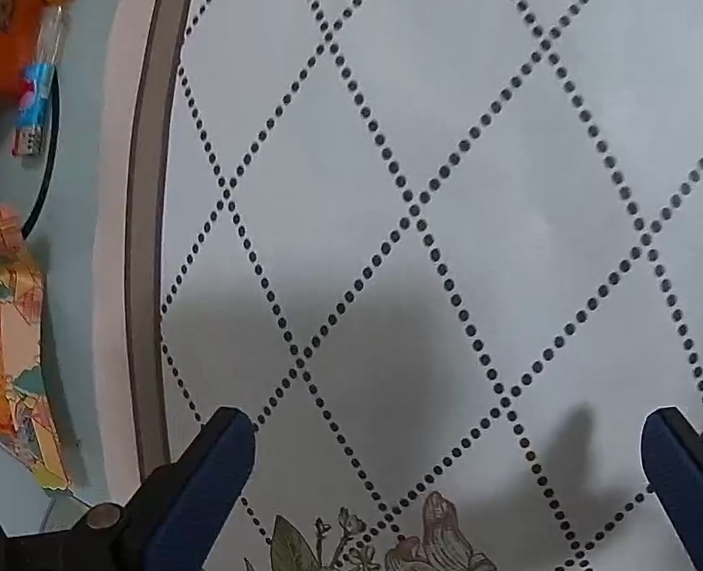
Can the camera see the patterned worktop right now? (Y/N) Y
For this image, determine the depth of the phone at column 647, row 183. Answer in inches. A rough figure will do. I'd need a view that shows the phone, and this one doesn't.
